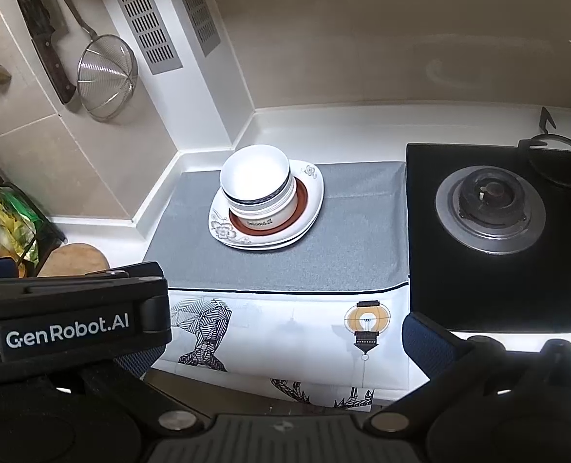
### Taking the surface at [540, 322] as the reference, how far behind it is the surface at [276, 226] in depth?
21.1 centimeters

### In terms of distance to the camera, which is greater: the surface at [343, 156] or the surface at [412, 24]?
The surface at [343, 156]

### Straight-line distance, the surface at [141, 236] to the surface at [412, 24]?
69.4 centimeters

